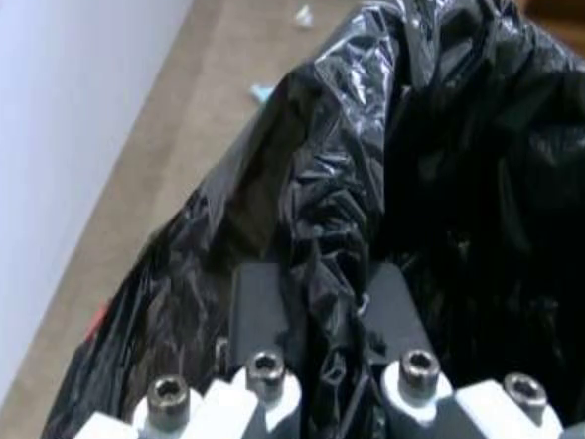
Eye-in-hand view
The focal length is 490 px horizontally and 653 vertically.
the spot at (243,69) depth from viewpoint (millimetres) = 1515
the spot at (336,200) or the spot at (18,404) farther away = spot at (18,404)
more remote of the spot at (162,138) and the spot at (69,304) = spot at (162,138)
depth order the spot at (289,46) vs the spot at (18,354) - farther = spot at (289,46)
